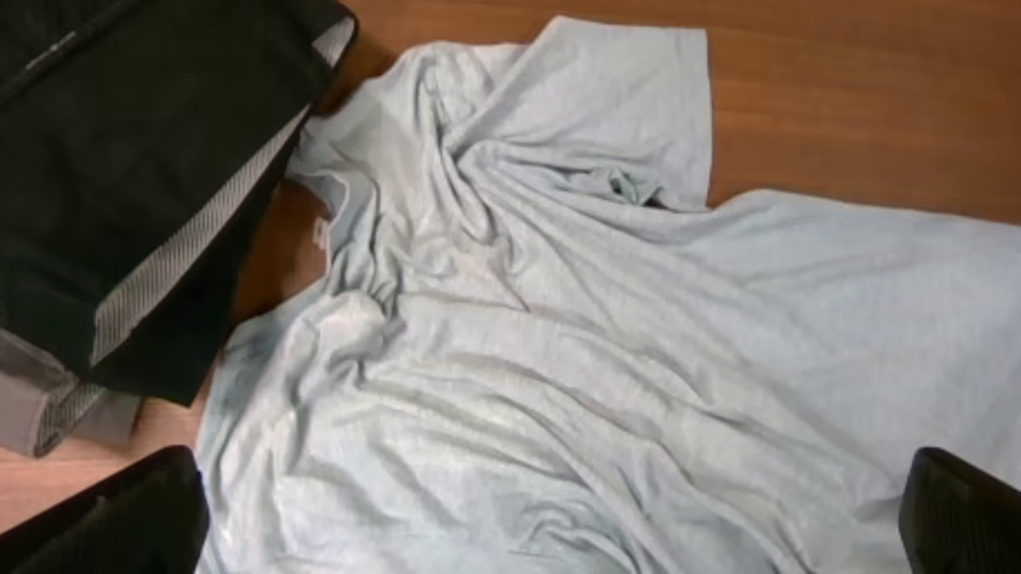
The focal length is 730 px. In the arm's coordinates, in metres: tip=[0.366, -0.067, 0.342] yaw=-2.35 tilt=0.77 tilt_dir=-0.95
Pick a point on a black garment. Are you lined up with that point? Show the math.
Black garment: pixel (85, 61)
Where the gripper would land if lowered vertically: (456, 459)
Offset right in the picture: about -0.191 m
Offset up in the picture: about 0.180 m
Picture right, in the arm's axes = (cos(yaw), sin(yaw)) = (cos(-2.35), sin(-2.35)) = (-0.703, -0.711)
Picture up, in the arm's axes = (-sin(yaw), cos(yaw)) = (0.711, -0.703)
Move = offset right * picture right + offset up * picture up = -0.191 * (-0.703, -0.711) + 0.180 * (0.711, -0.703) = (0.262, 0.009) m
New position = tip + move = (0.366, -0.067) + (0.262, 0.009) = (0.628, -0.058) m
Length of the move = sqrt(0.262^2 + 0.009^2) = 0.262 m
Lined up (within 0.02 m)? 0.262 >= 0.02, so no
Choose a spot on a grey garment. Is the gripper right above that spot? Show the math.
Grey garment: pixel (586, 408)
Where the gripper would land if lowered vertically: (456, 459)
Offset right in the picture: about 0.078 m
Offset up in the picture: about 0.031 m
Picture right, in the arm's axes = (cos(yaw), sin(yaw)) = (cos(-2.35), sin(-2.35)) = (-0.703, -0.711)
Picture up, in the arm's axes = (-sin(yaw), cos(yaw)) = (0.711, -0.703)
Move = offset right * picture right + offset up * picture up = 0.078 * (-0.703, -0.711) + 0.031 * (0.711, -0.703) = (-0.033, -0.077) m
New position = tip + move = (0.366, -0.067) + (-0.033, -0.077) = (0.333, -0.144) m
Length of the move = sqrt((-0.033)^2 + (-0.077)^2) = 0.084 m
Lined up (within 0.02 m)? 0.084 >= 0.02, so no
